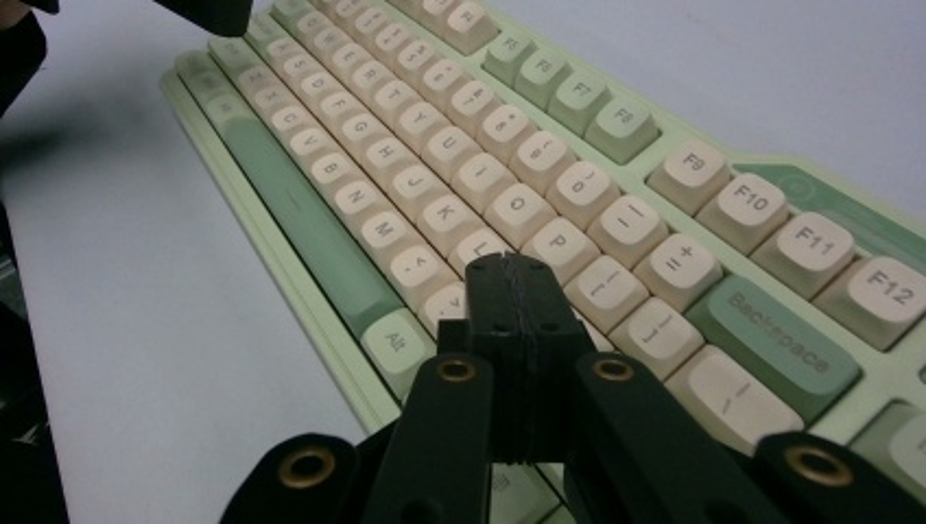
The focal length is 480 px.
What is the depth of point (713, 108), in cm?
20.1
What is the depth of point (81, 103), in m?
0.278
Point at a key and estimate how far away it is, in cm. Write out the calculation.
Location: (872, 300)
Endpoints: (852, 329), (900, 264)
Size in pixels = √((900 − 852)² + (329 − 264)²) = 81 px
Actual size ≈ 1.9 cm
Depth = focal length × actual size / size in pixels = 480 × 1.9 / 81 = 11.3 cm
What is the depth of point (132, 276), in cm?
20.3
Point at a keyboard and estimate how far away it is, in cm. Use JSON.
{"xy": [416, 143], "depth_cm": 17.8}
